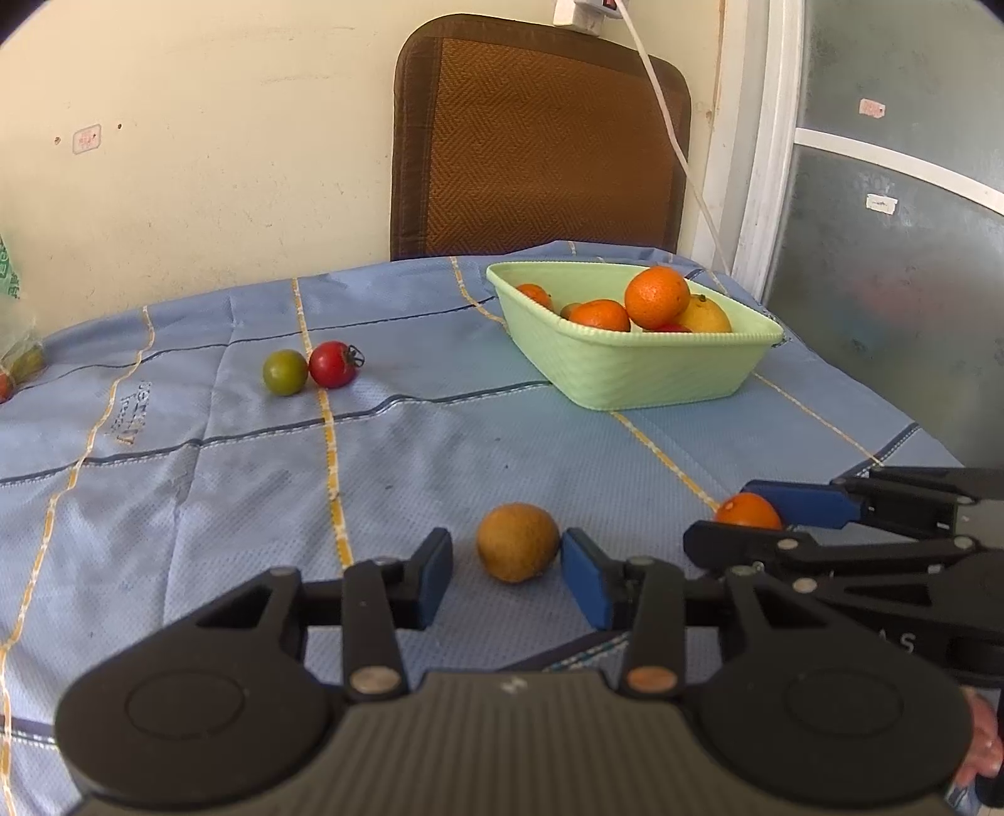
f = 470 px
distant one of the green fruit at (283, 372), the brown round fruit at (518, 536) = the green fruit
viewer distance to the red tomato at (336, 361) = 0.253 meters
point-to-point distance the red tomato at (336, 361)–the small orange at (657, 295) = 0.186 meters
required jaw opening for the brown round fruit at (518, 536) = 0.027 meters
